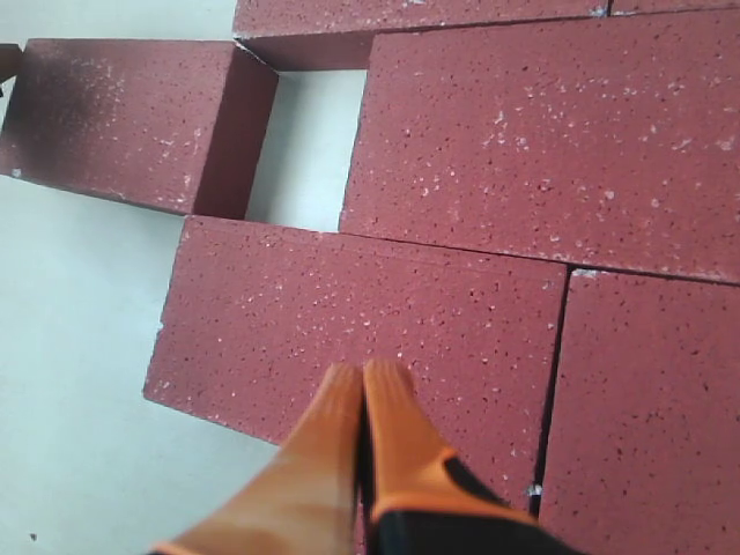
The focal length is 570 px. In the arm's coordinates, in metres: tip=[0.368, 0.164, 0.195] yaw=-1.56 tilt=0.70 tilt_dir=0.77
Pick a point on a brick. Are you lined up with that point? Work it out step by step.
Brick: at (574, 141)
Spot straight below the gripper: (538, 366)
Gap right in the image: about 0.017 m
Gap up in the image: about 0.105 m
Image right, in the arm's axes = (cos(yaw), sin(yaw)) = (cos(-1.56), sin(-1.56)) = (0.011, -1.000)
Image up, in the arm's axes = (-sin(yaw), cos(yaw)) = (1.000, 0.011)
Move = gap right * image right + gap up * image up = 0.017 * (0.011, -1.000) + 0.105 * (1.000, 0.011) = (0.105, -0.016) m
Goal = tip + move = (0.368, 0.164) + (0.105, -0.016) = (0.473, 0.148) m
Length of the move = sqrt(0.105^2 + (-0.016)^2) = 0.106 m
Lined up (within 0.02 m)? 0.106 >= 0.02, so no
